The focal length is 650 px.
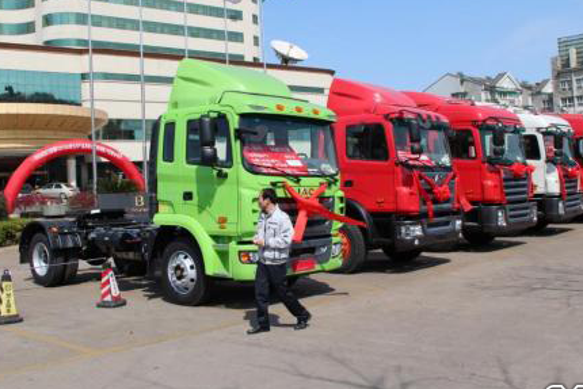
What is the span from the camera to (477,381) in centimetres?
545

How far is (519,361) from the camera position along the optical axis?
5.99m

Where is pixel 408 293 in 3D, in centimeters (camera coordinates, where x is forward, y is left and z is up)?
(976, -175, -147)

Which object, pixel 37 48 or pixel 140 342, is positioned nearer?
pixel 140 342

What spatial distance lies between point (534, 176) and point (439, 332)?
1064cm

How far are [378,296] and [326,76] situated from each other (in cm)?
6307

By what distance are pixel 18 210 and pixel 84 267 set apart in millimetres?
15177

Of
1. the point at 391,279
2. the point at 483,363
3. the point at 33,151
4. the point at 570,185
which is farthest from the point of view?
the point at 33,151

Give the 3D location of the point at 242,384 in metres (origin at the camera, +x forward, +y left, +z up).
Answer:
(5.62, 0.43, -1.63)

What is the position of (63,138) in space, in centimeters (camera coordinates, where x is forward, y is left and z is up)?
(4483, 1597, 389)

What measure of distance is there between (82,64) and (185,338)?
175 feet

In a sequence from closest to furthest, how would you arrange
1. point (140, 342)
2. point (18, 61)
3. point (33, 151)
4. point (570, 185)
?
1. point (140, 342)
2. point (570, 185)
3. point (33, 151)
4. point (18, 61)

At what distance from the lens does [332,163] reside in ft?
31.3

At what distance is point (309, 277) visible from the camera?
1182cm

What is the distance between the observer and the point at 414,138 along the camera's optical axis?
11.6m

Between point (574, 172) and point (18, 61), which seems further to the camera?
point (18, 61)

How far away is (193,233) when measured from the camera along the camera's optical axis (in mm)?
8774

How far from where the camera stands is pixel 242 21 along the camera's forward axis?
76.6 meters

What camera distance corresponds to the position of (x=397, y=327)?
7.55 meters

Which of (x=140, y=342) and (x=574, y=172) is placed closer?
(x=140, y=342)

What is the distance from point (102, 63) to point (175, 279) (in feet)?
164

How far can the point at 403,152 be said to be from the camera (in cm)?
1176

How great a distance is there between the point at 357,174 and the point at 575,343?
6.17 metres
